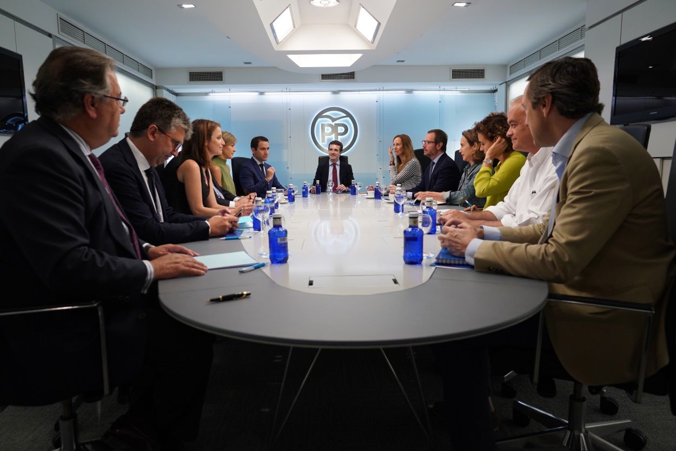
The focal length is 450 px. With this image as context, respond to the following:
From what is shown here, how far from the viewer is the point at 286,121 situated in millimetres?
9562

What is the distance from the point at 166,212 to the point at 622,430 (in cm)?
246

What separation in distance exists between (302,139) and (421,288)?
8.59 meters

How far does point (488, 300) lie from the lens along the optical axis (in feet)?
4.02

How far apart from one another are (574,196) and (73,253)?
4.84 feet

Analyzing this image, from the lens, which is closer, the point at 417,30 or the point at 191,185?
the point at 191,185

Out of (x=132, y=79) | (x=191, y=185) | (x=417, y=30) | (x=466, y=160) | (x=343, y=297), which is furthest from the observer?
(x=132, y=79)

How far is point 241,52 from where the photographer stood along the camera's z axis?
759 centimetres

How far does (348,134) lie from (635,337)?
864 centimetres

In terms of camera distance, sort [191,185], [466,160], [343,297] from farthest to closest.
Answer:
[466,160] > [191,185] > [343,297]

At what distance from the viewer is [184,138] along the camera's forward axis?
8.21ft

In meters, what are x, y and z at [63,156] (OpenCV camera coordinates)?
(-0.82, -0.21, 1.33)

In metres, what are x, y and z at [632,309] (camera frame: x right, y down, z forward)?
(0.83, 0.24, 1.26)

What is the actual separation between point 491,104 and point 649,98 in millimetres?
5286

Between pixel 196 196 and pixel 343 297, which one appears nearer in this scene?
pixel 343 297

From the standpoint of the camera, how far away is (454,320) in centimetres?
108

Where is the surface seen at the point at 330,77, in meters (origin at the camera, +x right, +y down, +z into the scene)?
(-0.16, -2.93, 8.88)

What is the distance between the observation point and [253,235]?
2.37m

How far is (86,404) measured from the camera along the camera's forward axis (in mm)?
2186

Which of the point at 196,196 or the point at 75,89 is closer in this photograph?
the point at 75,89

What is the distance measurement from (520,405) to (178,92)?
30.4 ft

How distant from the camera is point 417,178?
19.2 ft

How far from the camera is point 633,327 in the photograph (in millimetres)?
1329
